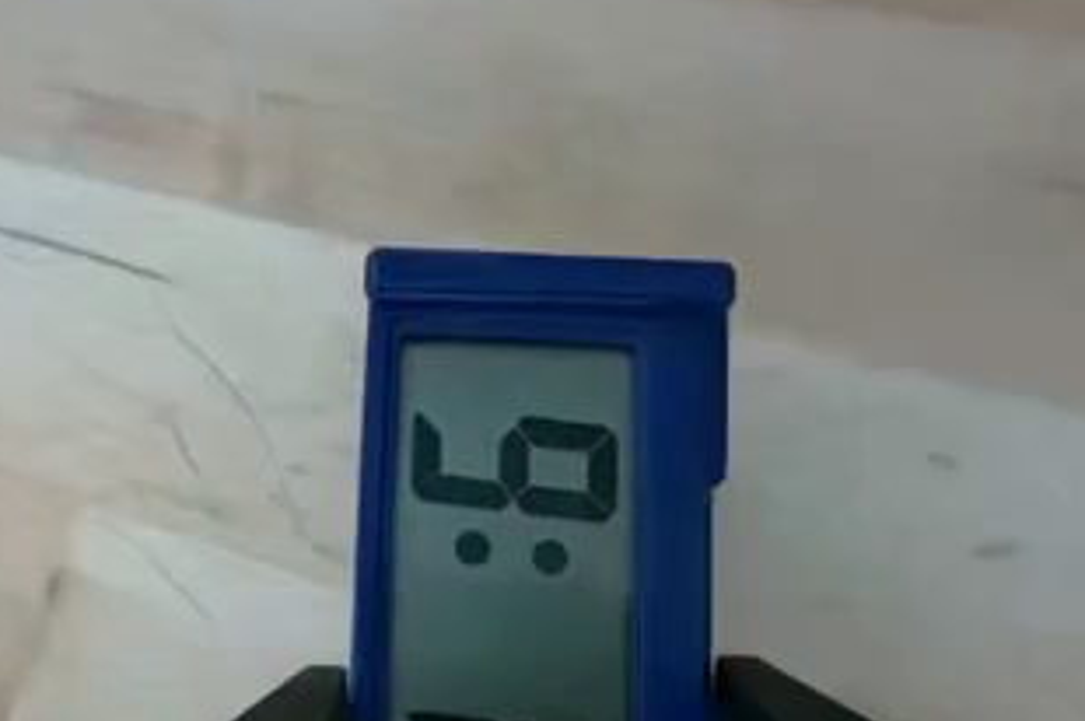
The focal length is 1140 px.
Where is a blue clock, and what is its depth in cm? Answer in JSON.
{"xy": [544, 393], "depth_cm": 9.9}
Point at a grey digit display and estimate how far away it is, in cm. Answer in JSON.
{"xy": [512, 505], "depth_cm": 9.8}
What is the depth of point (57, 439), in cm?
16.4
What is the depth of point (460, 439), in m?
0.099
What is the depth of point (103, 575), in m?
0.159
